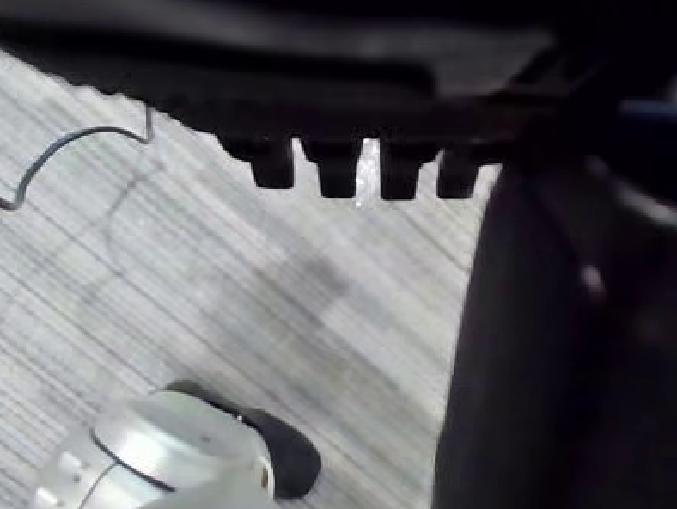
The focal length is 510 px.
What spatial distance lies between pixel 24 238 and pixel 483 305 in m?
0.62

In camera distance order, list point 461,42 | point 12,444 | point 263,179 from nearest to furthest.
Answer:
point 461,42 < point 263,179 < point 12,444

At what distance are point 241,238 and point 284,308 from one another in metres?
0.10

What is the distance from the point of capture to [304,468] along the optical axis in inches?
23.79

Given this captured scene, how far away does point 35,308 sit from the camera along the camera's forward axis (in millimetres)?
568

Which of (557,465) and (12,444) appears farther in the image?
(12,444)

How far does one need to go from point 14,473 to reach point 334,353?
34.9 cm

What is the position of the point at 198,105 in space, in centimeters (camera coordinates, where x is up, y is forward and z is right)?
(1.7, 6.1, -1.6)

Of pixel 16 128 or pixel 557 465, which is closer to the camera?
pixel 557 465

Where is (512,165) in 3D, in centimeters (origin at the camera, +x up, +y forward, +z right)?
(1.0, 5.9, 2.1)

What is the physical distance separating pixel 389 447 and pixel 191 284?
12.64 inches

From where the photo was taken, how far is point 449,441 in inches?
2.89

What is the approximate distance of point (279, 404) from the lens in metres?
0.63

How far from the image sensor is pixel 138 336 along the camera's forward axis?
593 millimetres

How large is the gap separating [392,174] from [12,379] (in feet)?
1.87

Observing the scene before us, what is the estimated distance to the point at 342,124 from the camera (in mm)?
64

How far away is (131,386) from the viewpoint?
58.3 cm

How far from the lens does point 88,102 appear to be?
2.014 feet

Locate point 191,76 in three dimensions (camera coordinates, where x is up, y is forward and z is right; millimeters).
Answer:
(18, 54, -15)

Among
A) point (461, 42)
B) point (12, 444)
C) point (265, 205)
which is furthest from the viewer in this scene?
point (265, 205)

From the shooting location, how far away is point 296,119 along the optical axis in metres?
0.06

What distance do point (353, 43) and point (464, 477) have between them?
0.05 metres
